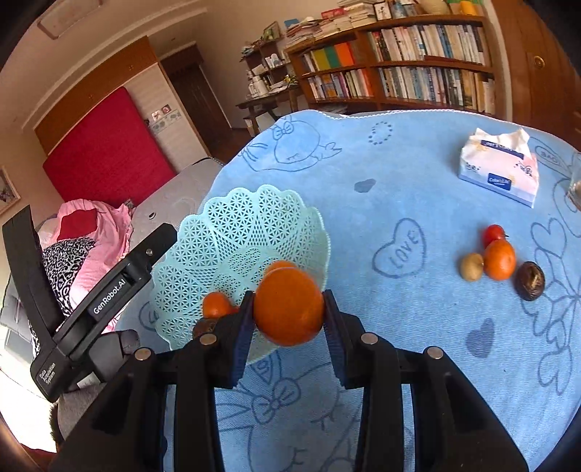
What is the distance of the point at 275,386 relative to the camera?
17.0 centimetres

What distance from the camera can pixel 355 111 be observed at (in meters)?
1.504

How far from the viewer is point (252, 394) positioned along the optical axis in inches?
6.63

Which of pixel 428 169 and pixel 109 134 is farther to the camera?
pixel 109 134

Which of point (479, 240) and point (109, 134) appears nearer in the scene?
point (479, 240)

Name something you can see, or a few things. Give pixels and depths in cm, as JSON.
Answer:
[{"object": "lattice basket", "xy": [218, 232], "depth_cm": 29.7}]

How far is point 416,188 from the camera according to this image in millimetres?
262

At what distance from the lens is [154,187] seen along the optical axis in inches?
108.69

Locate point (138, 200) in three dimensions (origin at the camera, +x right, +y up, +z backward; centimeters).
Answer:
(-216.0, 56.4, -265.6)

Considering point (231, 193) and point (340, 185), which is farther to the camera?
point (340, 185)

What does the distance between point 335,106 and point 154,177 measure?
257.6 cm

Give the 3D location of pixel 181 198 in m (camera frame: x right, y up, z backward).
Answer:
(-0.834, 0.324, -1.589)

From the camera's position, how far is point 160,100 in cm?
254.5

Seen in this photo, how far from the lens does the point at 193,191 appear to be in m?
1.596

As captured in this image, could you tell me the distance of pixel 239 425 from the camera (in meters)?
0.147

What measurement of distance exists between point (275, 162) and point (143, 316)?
0.330 m

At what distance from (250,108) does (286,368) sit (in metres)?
3.091

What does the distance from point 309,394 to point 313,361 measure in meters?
0.032
